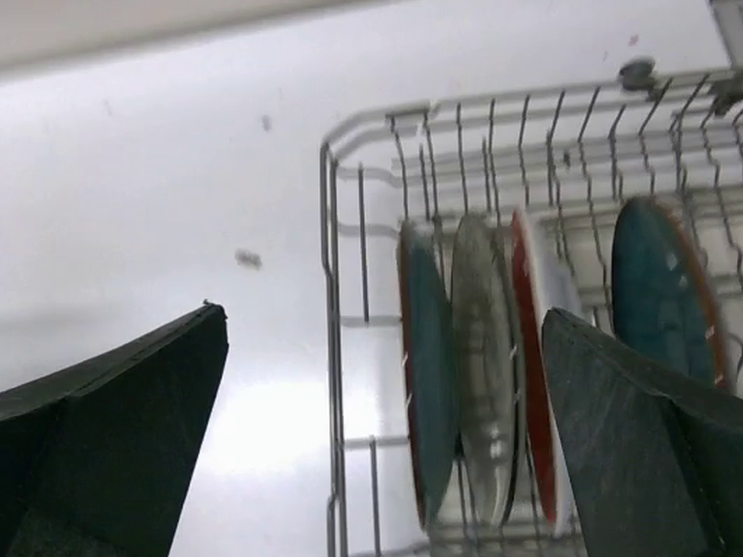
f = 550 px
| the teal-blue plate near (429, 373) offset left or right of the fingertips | Right 20mm. |
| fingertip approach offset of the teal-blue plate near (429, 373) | 64mm. |
